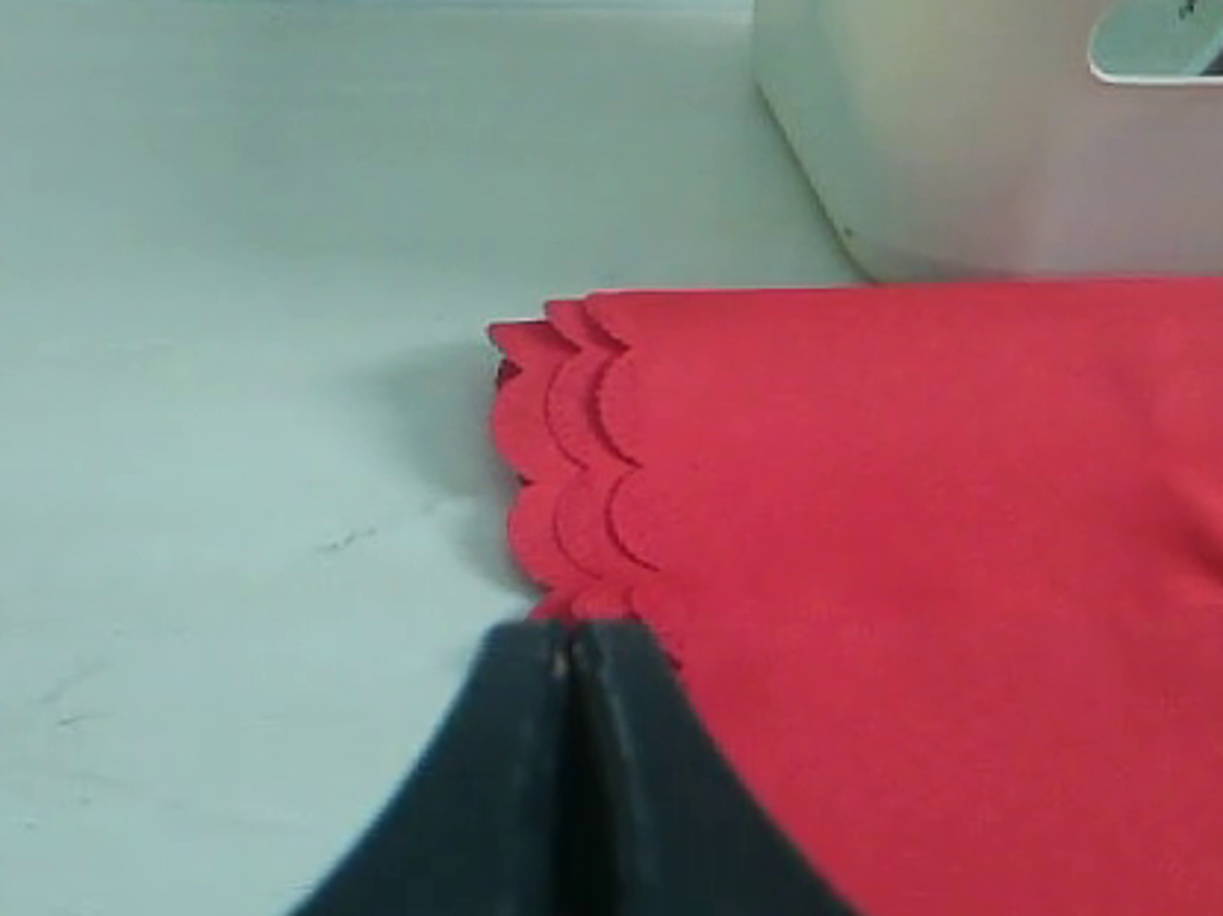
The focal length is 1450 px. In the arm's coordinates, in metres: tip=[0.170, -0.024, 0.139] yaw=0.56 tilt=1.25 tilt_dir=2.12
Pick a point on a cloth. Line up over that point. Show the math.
Cloth: pixel (1047, 584)
Where the gripper would land: below the picture
Offset right in the picture ≈ 0.129 m
Offset up in the picture ≈ 0.177 m
Picture right, in the arm's axes = (cos(yaw), sin(yaw)) = (cos(0.56), sin(0.56)) = (0.847, 0.531)
Picture up, in the arm's axes = (-sin(yaw), cos(yaw)) = (-0.531, 0.847)
Move = offset right * picture right + offset up * picture up = 0.129 * (0.847, 0.531) + 0.177 * (-0.531, 0.847) = (0.015, 0.218) m
Target = tip + move = (0.170, -0.024) + (0.015, 0.218) = (0.185, 0.194) m
Length of the move = sqrt(0.015^2 + 0.218^2) = 0.219 m
Lined up to begin with (within 0.02 m)? 0.219 >= 0.02, so no
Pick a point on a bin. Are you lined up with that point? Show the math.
Bin: pixel (1015, 113)
Where the gripper would land: below the picture
Offset right in the picture ≈ 0.133 m
Offset up in the picture ≈ 0.297 m
Picture right, in the arm's axes = (cos(yaw), sin(yaw)) = (cos(0.56), sin(0.56)) = (0.847, 0.531)
Picture up, in the arm's axes = (-sin(yaw), cos(yaw)) = (-0.531, 0.847)
Move = offset right * picture right + offset up * picture up = 0.133 * (0.847, 0.531) + 0.297 * (-0.531, 0.847) = (-0.045, 0.322) m
Target = tip + move = (0.170, -0.024) + (-0.045, 0.322) = (0.125, 0.298) m
Length of the move = sqrt((-0.045)^2 + 0.322^2) = 0.325 m
Lined up (within 0.02 m)? 0.325 >= 0.02, so no
